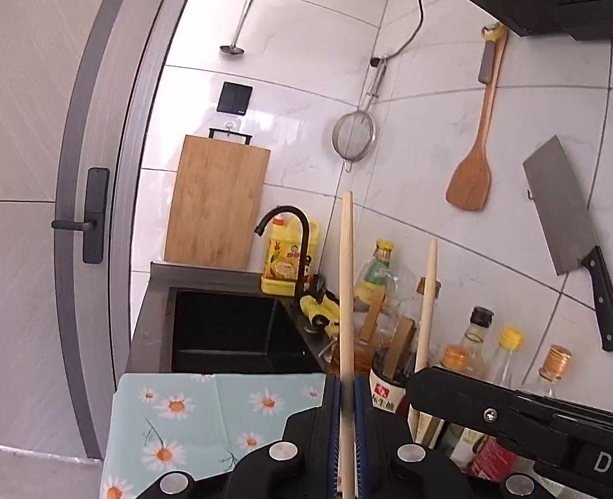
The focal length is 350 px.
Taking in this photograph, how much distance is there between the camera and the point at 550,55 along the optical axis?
0.393m

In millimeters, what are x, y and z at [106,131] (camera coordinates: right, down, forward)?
(-580, -353, 852)

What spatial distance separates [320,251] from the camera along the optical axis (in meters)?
1.109

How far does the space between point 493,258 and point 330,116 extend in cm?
70.8

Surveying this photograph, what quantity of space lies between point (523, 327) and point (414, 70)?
2.159 feet

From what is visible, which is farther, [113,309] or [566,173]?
[113,309]

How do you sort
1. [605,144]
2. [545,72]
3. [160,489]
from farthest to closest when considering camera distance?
1. [545,72]
2. [605,144]
3. [160,489]

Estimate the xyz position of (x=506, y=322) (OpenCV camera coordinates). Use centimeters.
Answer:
(29.1, 10.2, 44.6)

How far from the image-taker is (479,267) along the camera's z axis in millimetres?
514

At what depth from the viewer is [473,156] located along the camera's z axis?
543 millimetres

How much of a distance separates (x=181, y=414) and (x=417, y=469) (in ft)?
1.635

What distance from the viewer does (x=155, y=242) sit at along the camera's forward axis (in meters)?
0.974

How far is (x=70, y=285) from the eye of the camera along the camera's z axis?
0.922m

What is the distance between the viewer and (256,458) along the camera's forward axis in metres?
0.072

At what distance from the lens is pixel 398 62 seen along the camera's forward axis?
0.839 metres

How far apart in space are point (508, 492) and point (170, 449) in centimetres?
46.2

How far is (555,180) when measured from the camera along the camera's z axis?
0.377m

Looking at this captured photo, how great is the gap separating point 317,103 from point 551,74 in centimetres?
70.4

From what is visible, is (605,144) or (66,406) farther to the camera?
(66,406)

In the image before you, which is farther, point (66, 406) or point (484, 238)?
point (66, 406)

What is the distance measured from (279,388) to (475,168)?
1.691 ft

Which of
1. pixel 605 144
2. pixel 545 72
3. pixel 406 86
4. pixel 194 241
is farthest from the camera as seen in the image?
pixel 194 241

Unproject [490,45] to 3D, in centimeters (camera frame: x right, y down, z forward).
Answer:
(30.9, -38.0, 48.8)
